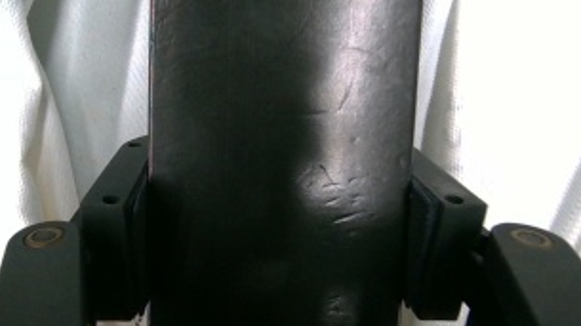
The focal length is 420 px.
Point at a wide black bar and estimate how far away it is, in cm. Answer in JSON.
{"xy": [286, 18], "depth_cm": 7.5}
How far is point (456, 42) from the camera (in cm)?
11.5
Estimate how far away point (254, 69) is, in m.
0.076
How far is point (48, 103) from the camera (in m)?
0.135
